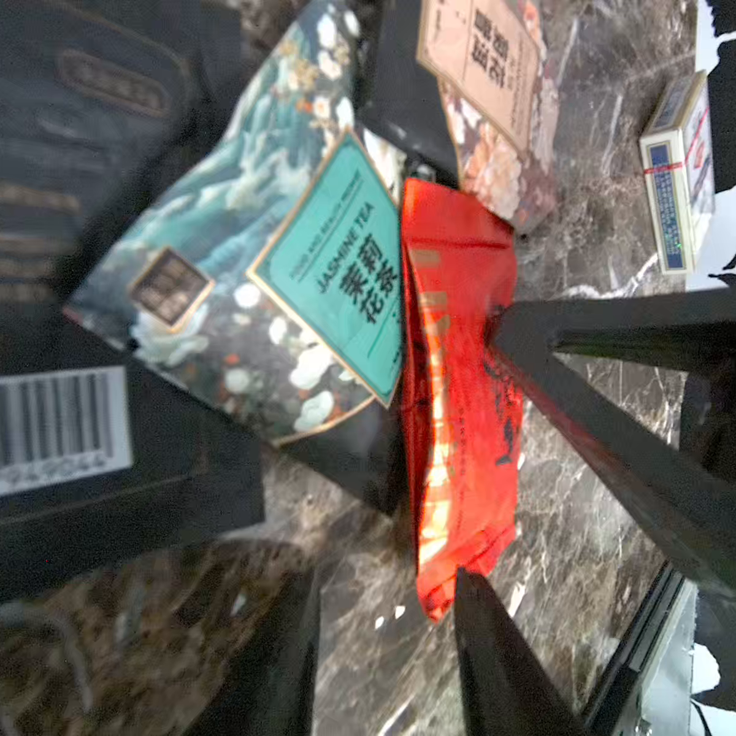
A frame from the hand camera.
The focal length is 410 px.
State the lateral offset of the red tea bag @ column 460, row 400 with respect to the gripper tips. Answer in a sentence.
Laterally, the red tea bag @ column 460, row 400 lies away from the gripper tips by 1.9 centimetres right.
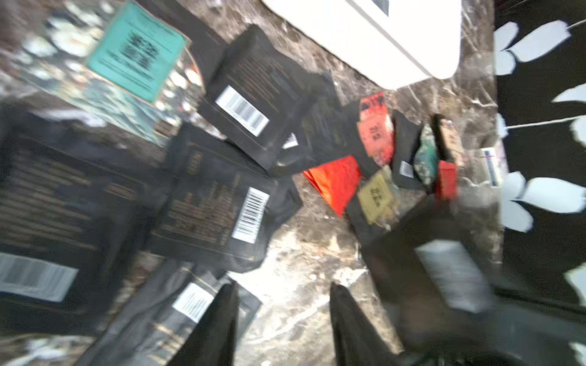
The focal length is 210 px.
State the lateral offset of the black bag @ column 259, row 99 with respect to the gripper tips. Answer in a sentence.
Laterally, the black bag @ column 259, row 99 lies away from the gripper tips by 2.1 centimetres left.
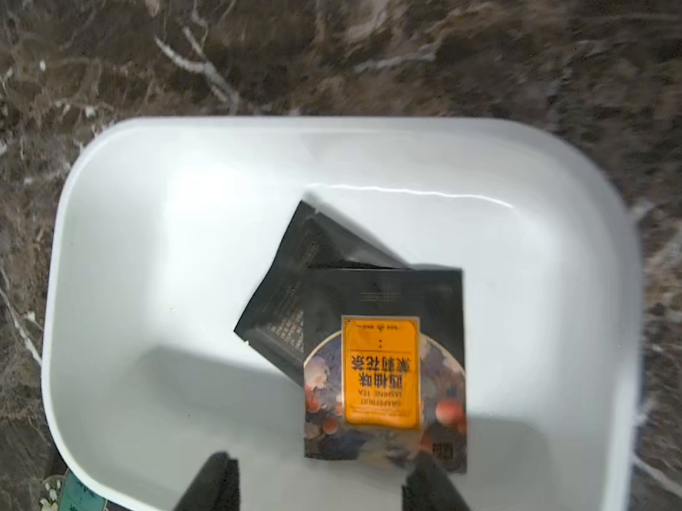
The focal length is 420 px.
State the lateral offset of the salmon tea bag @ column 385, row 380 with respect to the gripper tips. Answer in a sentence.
Laterally, the salmon tea bag @ column 385, row 380 lies away from the gripper tips by 3.2 centimetres right.
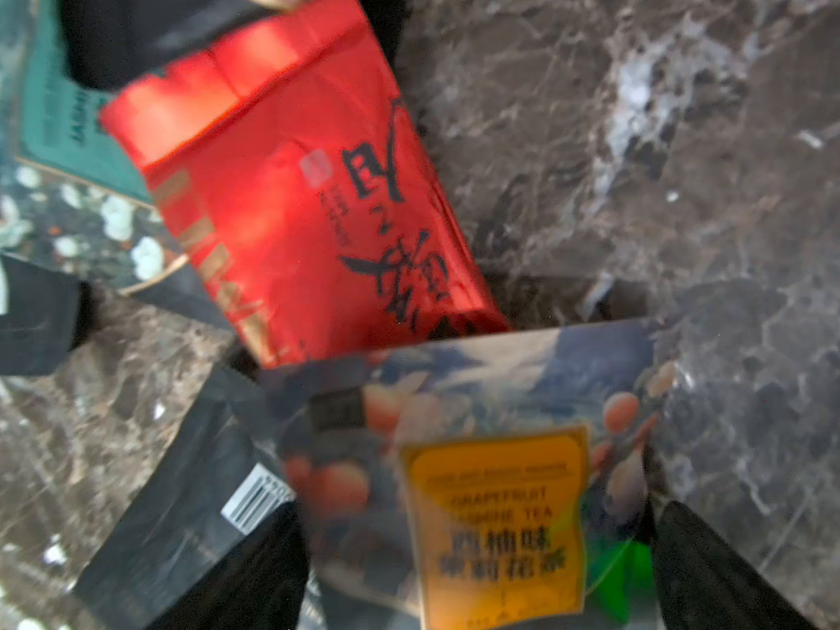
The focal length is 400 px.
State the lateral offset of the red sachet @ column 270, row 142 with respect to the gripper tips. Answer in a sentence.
Laterally, the red sachet @ column 270, row 142 lies away from the gripper tips by 3.9 centimetres left.
